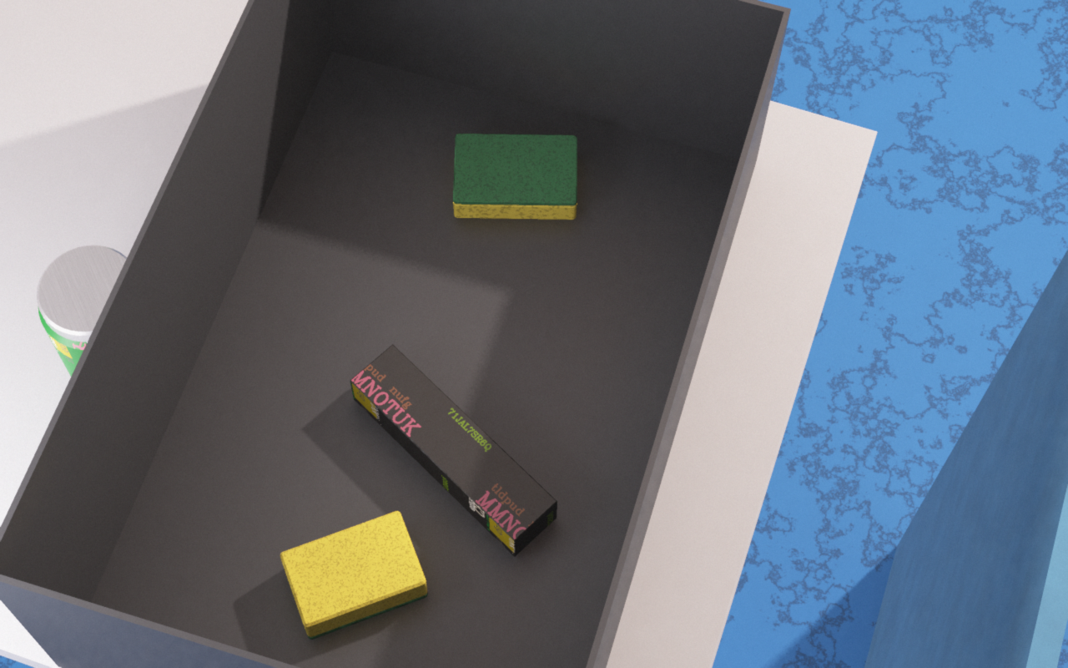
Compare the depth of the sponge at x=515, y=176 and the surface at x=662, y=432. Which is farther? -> The sponge at x=515, y=176
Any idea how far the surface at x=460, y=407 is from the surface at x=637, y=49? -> 0.33 m
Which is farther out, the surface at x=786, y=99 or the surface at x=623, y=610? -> The surface at x=786, y=99
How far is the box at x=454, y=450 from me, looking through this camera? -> 1.37 m
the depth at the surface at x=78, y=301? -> 1.31 m
